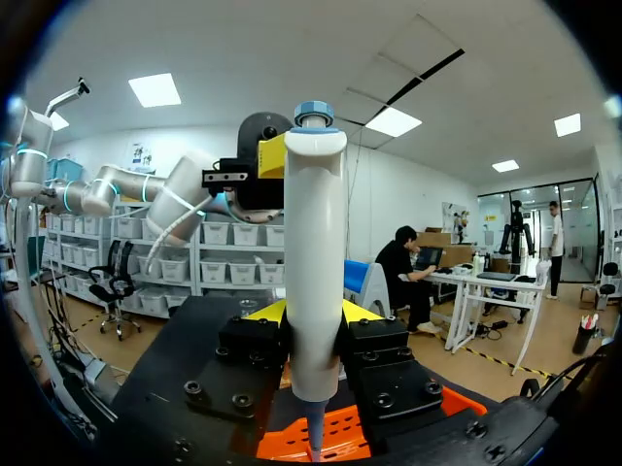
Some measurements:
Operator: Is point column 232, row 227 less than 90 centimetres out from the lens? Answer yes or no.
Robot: No.
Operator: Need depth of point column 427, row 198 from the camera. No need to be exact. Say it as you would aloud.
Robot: Three hundred seventy-two centimetres.
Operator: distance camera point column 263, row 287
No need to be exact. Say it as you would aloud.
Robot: Two hundred twelve centimetres.
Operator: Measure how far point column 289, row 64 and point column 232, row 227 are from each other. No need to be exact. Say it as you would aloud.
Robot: One hundred seventy-eight centimetres.
